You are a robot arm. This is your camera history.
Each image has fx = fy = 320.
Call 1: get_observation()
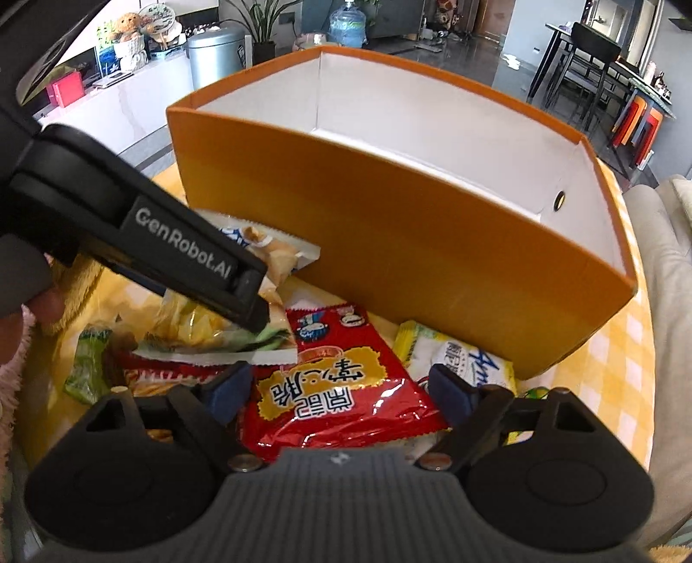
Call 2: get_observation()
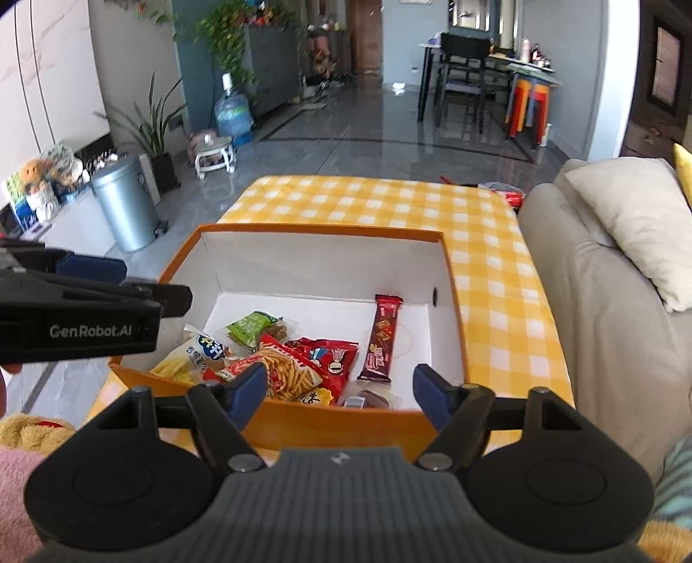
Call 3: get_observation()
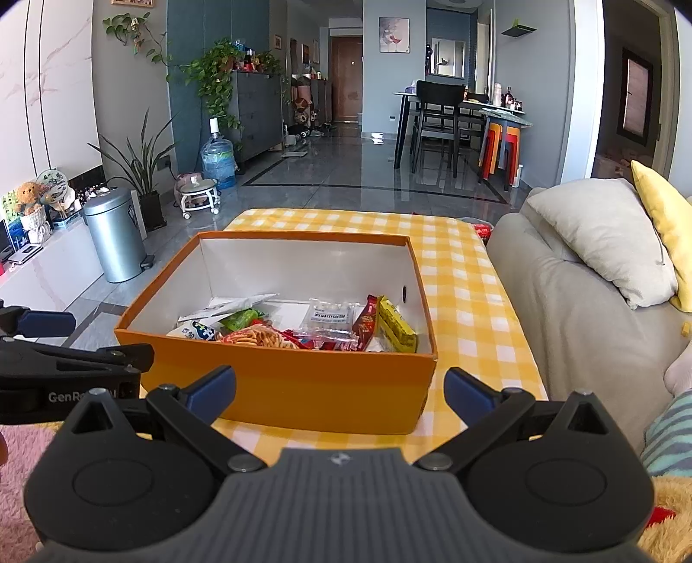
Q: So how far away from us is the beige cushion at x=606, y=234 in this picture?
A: 0.517 m
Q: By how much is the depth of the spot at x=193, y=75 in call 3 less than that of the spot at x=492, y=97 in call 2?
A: 1.660 m
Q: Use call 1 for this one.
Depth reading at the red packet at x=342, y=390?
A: 0.154 m
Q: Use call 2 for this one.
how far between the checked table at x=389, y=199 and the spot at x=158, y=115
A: 1.740 m
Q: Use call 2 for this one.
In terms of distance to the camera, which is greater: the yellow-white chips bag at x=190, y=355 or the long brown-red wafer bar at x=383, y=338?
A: the long brown-red wafer bar
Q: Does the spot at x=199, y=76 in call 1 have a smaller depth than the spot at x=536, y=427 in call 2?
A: nope
